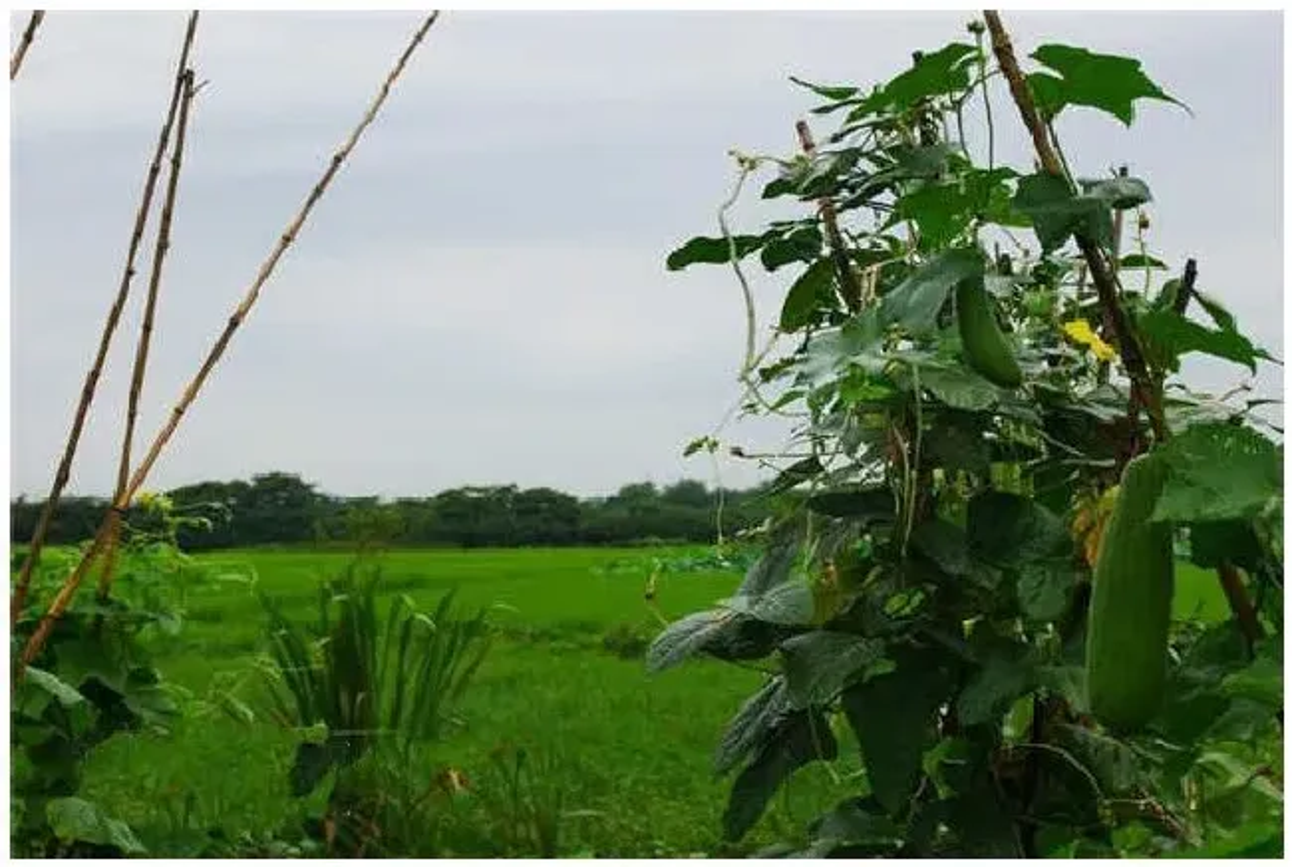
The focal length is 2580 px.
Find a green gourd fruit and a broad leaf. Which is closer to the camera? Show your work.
Green gourd fruit: at (1131, 605), depth ≈ 308.2 cm
Broad leaf: at (895, 724), depth ≈ 365.2 cm
Comparison: 308.2 < 365.2
Answer: green gourd fruit
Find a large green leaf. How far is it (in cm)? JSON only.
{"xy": [1094, 82], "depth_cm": 330.6}
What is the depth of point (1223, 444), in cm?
303.5
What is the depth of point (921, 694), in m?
3.671
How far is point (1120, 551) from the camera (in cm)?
308.8
